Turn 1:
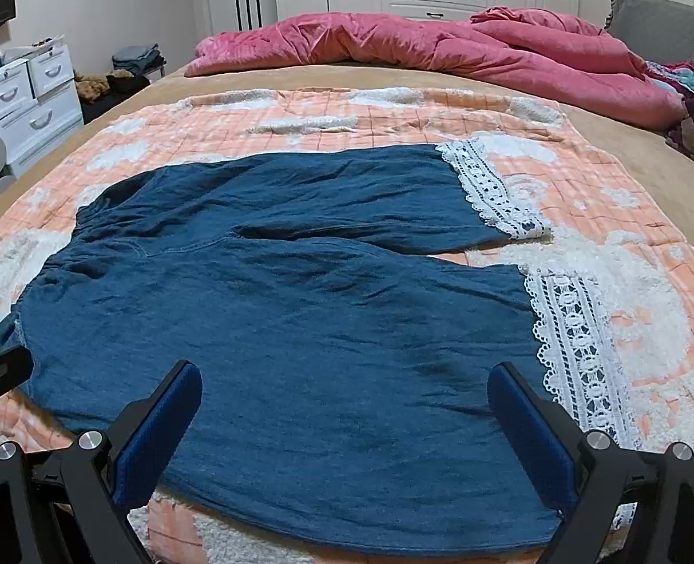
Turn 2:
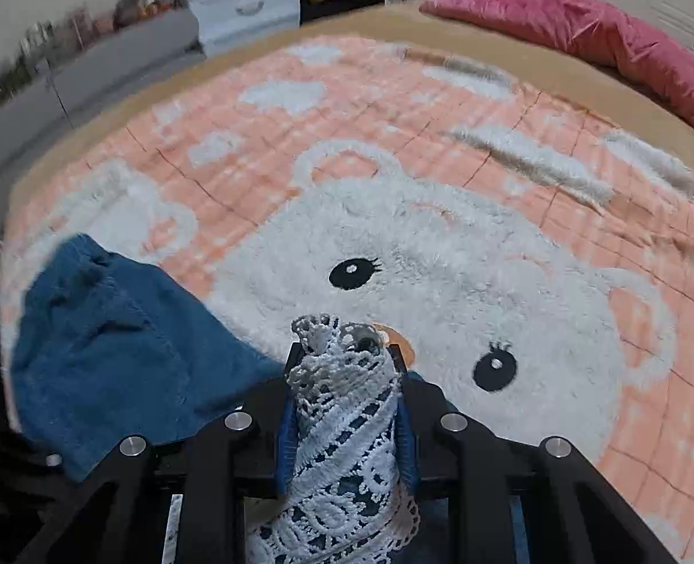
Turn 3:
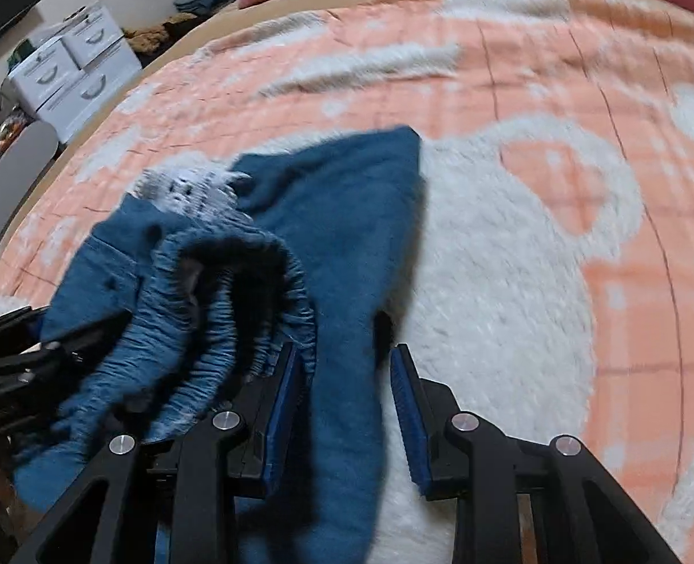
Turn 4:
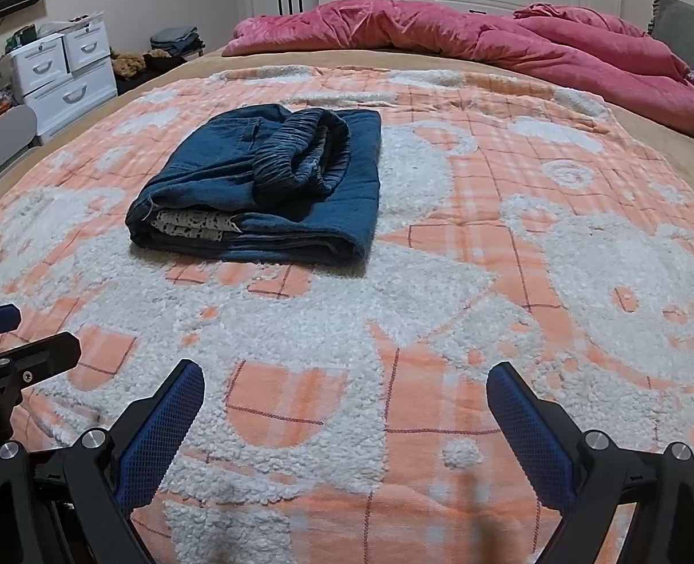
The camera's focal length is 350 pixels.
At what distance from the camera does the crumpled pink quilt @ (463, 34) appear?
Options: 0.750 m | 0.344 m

0.750 m

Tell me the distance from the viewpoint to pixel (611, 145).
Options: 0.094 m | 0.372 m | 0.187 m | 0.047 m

0.372 m

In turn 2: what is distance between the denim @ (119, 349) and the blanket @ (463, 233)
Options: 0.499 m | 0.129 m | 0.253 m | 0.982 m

0.253 m

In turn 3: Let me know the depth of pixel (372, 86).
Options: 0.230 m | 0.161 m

0.230 m

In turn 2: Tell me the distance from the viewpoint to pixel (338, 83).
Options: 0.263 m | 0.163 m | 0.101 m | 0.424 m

0.424 m

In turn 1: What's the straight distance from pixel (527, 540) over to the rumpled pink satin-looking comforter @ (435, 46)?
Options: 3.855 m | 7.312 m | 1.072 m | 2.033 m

1.072 m

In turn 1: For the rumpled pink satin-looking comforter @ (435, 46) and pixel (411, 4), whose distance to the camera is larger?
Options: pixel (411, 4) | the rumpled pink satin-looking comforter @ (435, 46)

pixel (411, 4)

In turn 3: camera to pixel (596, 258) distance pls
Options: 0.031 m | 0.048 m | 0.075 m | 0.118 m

0.118 m

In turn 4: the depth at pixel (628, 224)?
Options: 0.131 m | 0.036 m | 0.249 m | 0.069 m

0.249 m

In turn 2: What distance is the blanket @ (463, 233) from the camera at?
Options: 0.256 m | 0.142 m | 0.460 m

0.256 m

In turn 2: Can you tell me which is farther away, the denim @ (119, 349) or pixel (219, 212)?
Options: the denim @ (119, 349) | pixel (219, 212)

pixel (219, 212)

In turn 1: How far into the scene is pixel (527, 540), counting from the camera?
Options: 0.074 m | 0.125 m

0.125 m

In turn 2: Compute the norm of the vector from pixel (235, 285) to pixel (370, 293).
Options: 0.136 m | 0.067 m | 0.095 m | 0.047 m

0.095 m

